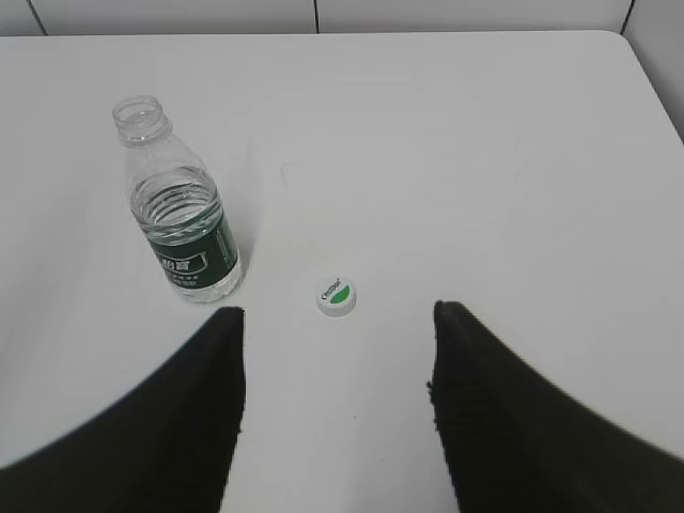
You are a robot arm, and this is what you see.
The off-center distance of the bottle at pixel <172, 192> from the gripper centerline is 10.5 centimeters left.
The white cap at pixel <336, 293> sits 28.4 centimeters from the gripper's fingertips.
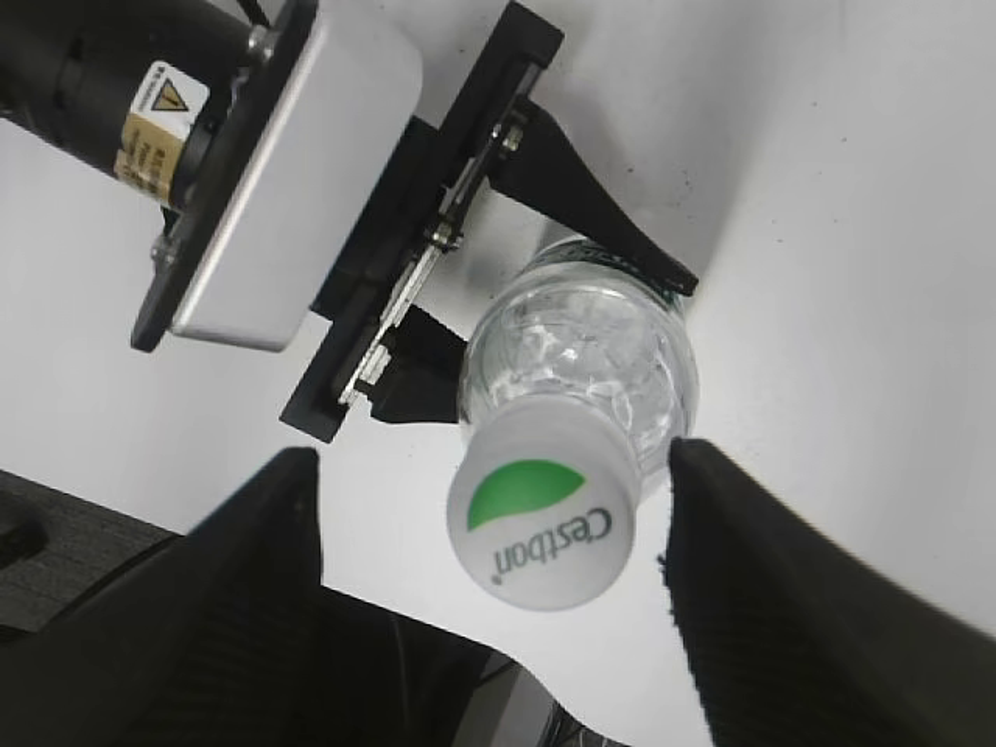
The off-center distance of the white cap at pixel <545, 494> from the gripper centerline is 0.8 centimeters right.
The bottle at pixel <579, 382> sits 4.4 centimeters from the gripper's fingertips.
